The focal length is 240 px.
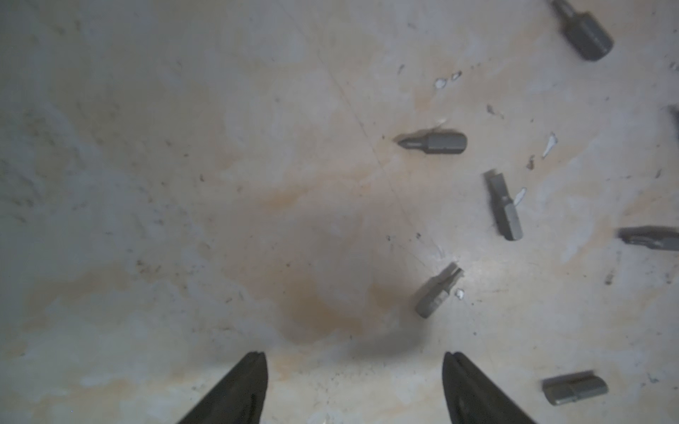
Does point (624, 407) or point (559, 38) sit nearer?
point (559, 38)

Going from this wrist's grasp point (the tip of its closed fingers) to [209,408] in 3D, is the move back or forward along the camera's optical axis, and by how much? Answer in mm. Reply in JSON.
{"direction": "back", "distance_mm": 32}

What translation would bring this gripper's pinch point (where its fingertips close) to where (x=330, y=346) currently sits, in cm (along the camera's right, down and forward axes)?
(-0.6, 0.2, 1.1)

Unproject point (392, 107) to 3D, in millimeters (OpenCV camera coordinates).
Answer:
(17, -38, 86)

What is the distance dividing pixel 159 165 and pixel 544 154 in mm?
146

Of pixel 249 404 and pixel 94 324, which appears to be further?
pixel 94 324

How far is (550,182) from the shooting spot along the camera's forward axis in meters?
0.092

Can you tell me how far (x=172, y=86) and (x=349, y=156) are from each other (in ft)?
0.222

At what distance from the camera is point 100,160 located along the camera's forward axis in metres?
0.090

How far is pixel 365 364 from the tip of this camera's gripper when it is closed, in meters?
0.019

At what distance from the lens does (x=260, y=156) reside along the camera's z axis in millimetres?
90

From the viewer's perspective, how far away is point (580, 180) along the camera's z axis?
0.299 feet

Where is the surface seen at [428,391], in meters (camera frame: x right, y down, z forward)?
(0.039, 0.075, 0.111)

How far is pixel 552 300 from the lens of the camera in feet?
0.334

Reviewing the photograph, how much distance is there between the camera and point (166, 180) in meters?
0.092

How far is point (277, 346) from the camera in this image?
10.6cm

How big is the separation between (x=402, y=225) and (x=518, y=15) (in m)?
0.077

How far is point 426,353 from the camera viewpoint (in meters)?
0.106

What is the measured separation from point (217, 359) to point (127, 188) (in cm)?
7.7

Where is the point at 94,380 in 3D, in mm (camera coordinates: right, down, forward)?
(-117, 70, 110)

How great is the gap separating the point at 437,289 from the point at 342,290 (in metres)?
0.040

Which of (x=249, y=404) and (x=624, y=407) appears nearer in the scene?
(x=249, y=404)

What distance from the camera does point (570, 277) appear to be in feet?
0.327

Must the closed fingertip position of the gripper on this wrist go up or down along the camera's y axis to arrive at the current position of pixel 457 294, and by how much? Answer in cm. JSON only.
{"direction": "up", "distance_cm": 2.0}

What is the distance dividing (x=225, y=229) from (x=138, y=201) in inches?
1.37
